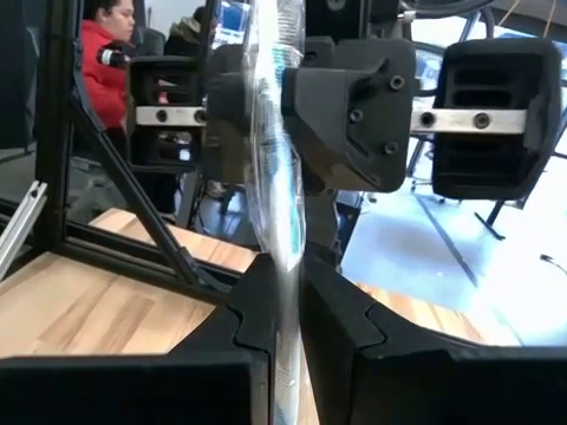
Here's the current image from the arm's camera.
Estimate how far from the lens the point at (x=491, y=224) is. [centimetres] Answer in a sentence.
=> The estimated depth of the point at (x=491, y=224) from the camera is 395.6 cm.
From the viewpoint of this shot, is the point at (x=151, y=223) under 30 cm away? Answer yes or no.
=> No.
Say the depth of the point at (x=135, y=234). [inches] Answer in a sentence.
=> The point at (x=135, y=234) is at a depth of 24.6 in.
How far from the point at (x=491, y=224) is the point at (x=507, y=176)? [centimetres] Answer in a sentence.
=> The straight-line distance between the point at (x=507, y=176) and the point at (x=491, y=224) is 425.8 cm.
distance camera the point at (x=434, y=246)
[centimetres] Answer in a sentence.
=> Relative to the camera, the point at (x=434, y=246) sits at a depth of 308.6 cm.
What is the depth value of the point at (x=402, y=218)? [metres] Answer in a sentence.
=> Measured from the camera, the point at (x=402, y=218) is 3.429 m away.
